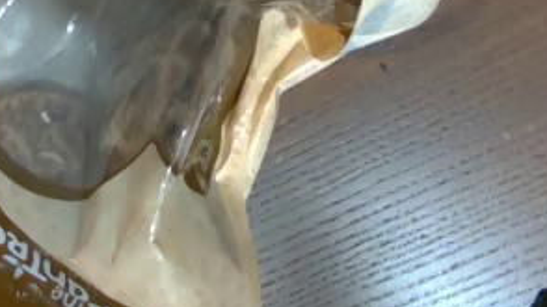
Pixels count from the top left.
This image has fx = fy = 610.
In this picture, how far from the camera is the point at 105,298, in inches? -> About 6.3 inches
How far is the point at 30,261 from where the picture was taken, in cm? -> About 17.1 centimetres
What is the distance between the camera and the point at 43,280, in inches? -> About 6.8 inches
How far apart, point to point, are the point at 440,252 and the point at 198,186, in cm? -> About 10.2 centimetres
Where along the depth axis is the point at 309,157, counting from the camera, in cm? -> About 20.4 centimetres
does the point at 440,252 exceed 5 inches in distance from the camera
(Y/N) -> Y
